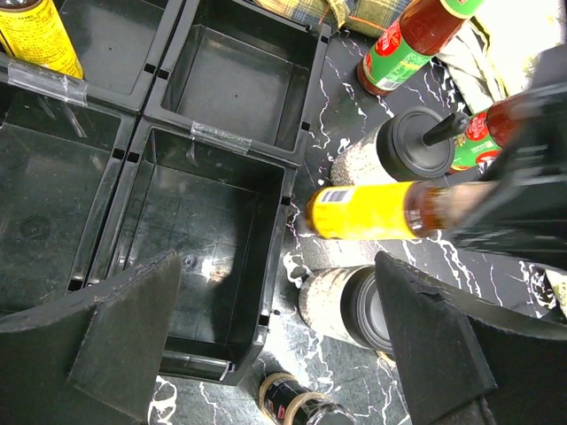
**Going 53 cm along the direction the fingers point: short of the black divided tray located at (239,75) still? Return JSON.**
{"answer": false}

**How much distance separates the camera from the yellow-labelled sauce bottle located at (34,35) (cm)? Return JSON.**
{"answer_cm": 21.5}

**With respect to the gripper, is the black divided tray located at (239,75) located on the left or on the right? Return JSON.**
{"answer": "left"}

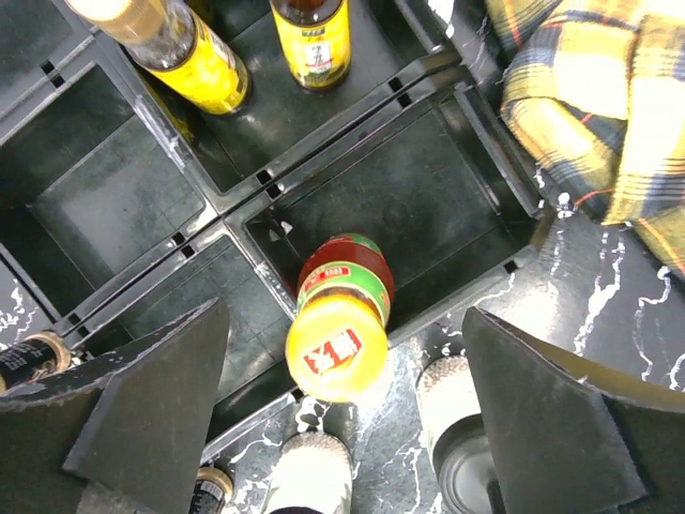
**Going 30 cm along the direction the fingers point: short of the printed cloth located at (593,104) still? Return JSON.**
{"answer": false}

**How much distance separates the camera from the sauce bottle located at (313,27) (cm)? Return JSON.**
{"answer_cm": 20.2}

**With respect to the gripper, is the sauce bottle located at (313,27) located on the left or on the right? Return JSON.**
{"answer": "left"}

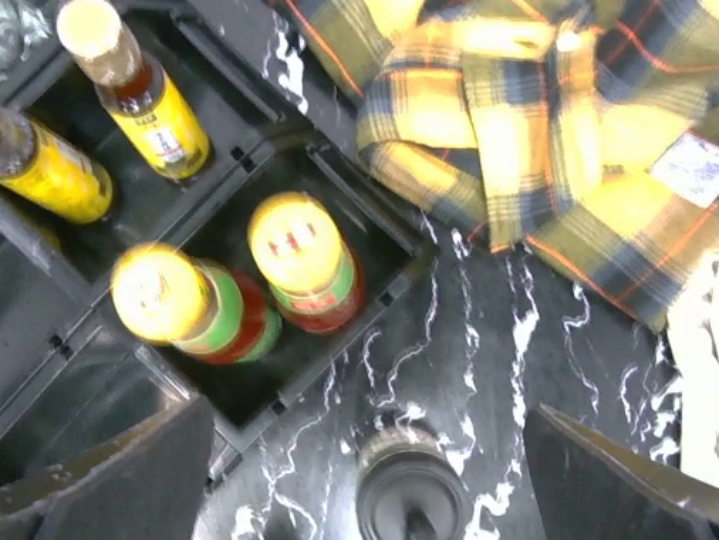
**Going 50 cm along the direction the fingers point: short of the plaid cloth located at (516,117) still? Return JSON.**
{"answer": false}

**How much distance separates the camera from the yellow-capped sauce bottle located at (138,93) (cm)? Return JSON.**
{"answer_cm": 28.3}

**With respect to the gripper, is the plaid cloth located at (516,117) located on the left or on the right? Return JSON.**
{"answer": "right"}

